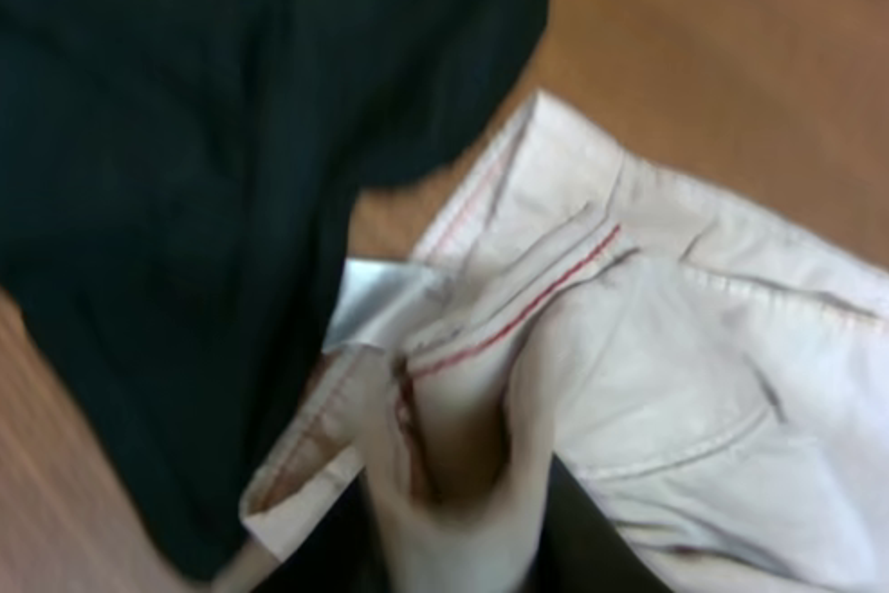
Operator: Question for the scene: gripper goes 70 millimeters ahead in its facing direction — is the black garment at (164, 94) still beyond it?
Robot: yes
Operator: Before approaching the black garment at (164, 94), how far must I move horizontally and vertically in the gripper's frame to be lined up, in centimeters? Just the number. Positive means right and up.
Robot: -10.4, 3.9
